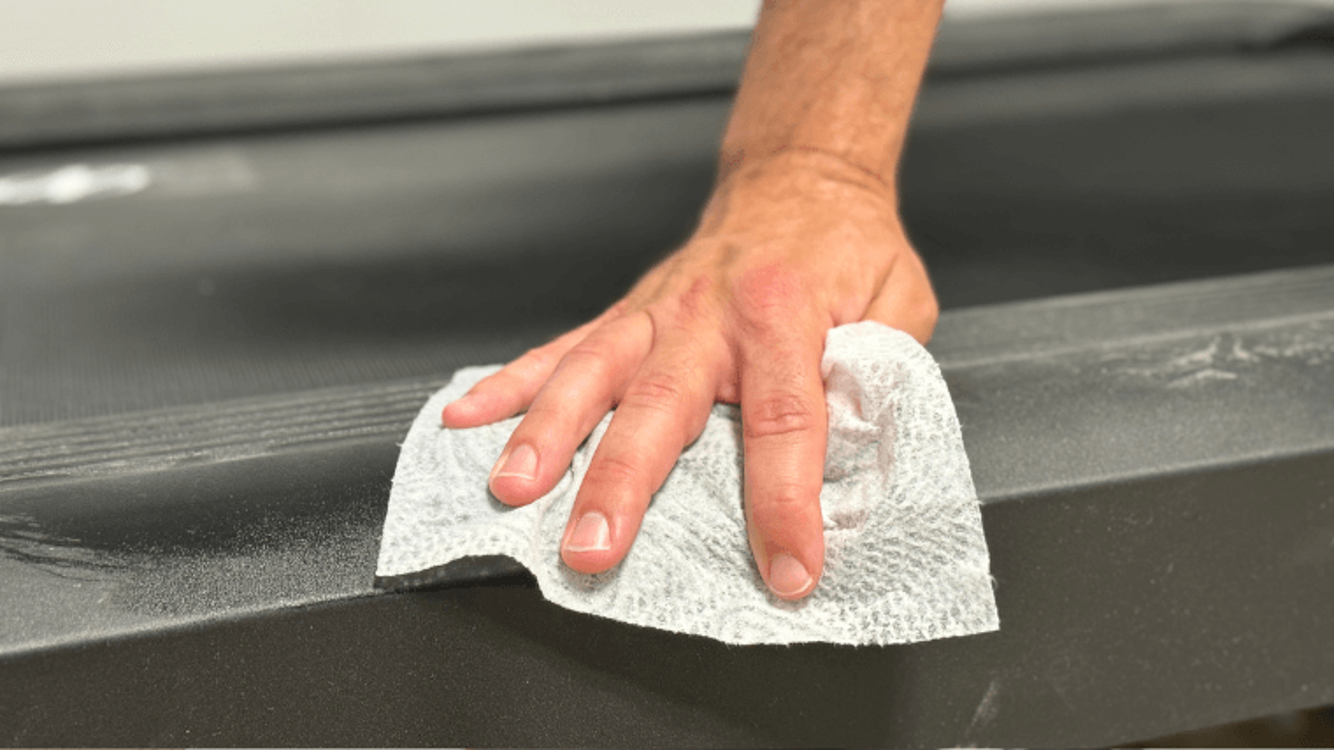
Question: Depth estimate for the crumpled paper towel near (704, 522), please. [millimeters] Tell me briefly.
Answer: About 512 mm.

